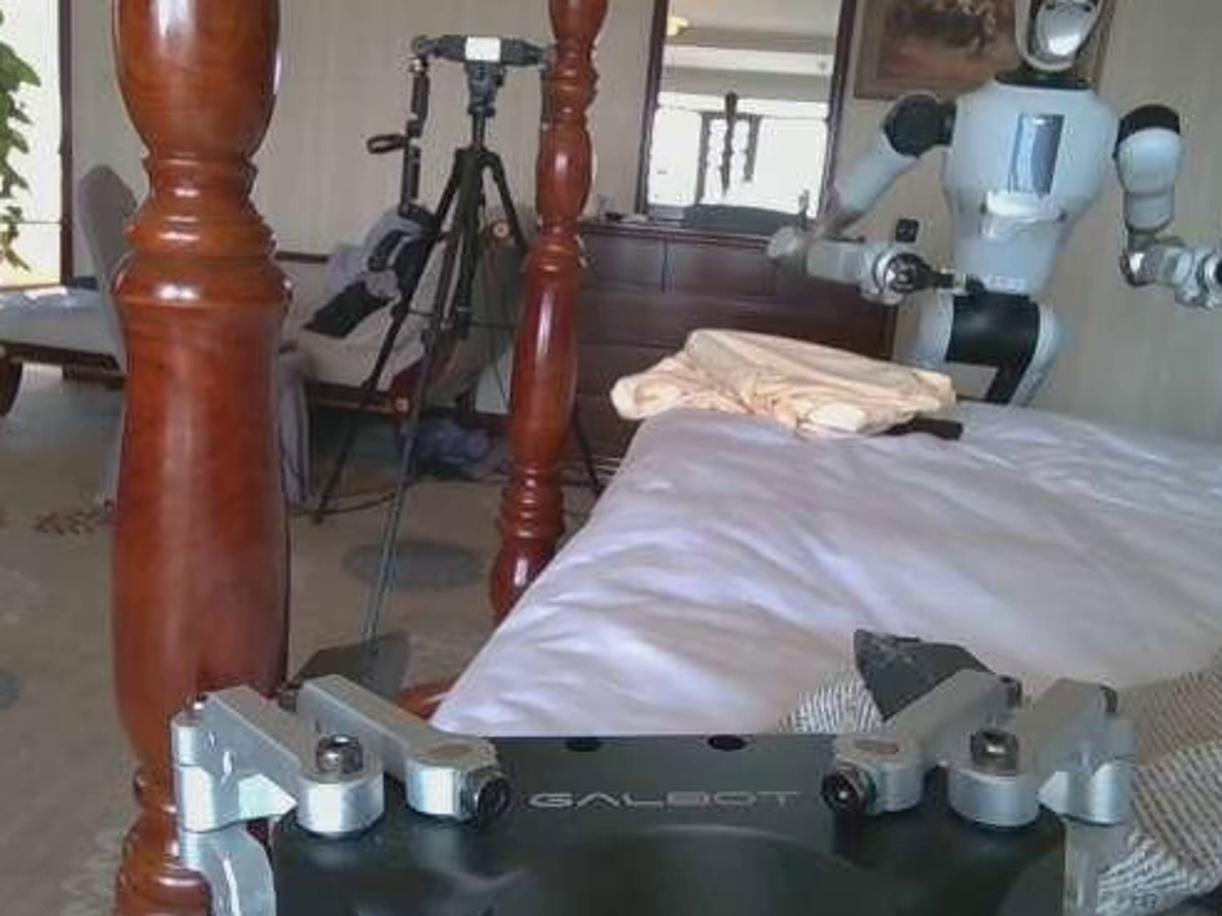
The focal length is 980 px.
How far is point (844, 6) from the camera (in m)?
3.406
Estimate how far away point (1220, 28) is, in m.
3.261
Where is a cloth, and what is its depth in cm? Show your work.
Pixel: (812, 389)
Opposite edges: (644, 371), (954, 401)
Apparent span = √((954 − 644)² + (401 − 371)²) = 311 px
Actual span ≈ 46.7 cm
Distance = focal length × actual span ÷ apparent span = 980 × 46.7 ÷ 311 = 147.2 cm
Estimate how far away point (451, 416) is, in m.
3.808
